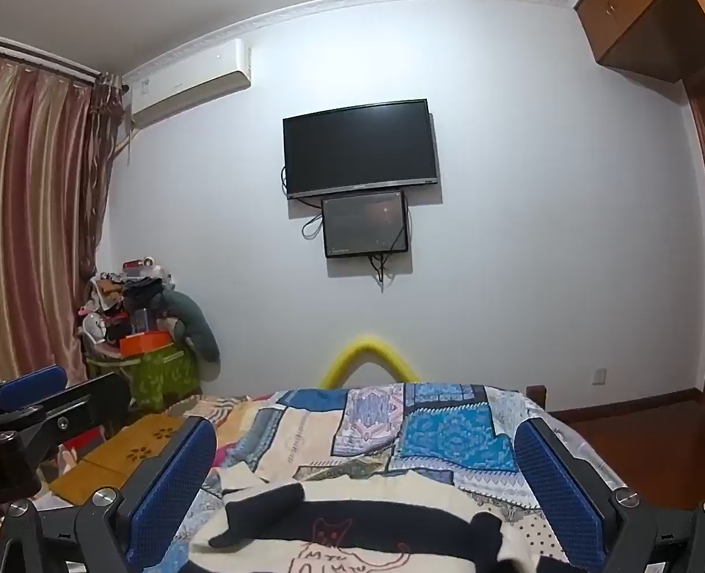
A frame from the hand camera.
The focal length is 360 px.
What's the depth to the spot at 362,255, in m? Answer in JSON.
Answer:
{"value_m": 1.737}
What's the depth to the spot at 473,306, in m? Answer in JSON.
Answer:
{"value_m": 1.660}
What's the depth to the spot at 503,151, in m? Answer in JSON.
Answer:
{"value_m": 1.576}
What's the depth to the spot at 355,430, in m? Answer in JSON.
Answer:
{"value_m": 0.837}
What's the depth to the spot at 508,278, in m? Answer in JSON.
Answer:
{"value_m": 1.621}
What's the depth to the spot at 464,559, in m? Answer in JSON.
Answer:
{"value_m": 0.326}
